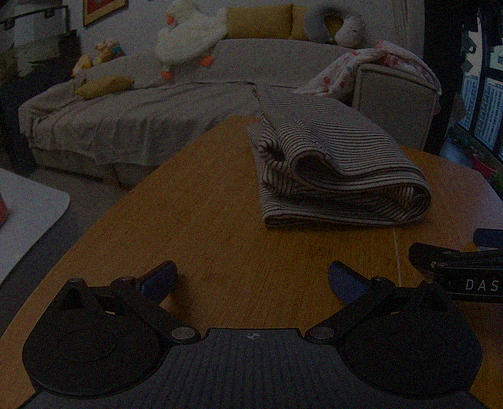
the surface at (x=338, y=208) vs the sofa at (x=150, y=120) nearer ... The surface at (x=338, y=208).
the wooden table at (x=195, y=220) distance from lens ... 20.1 cm.
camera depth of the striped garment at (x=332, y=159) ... 15.7 cm.
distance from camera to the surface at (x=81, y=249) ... 16.8 cm.
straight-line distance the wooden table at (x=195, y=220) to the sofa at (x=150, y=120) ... 77.4 cm.
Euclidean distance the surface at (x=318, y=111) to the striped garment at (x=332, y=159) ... 10.8 cm.
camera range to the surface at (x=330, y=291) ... 14.5 cm.
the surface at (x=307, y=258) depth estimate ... 16.8 cm.
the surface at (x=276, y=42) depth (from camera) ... 104.6 cm.
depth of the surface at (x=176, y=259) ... 16.6 cm.
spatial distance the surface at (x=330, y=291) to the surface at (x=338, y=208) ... 7.9 cm.
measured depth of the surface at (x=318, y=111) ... 23.6 cm.
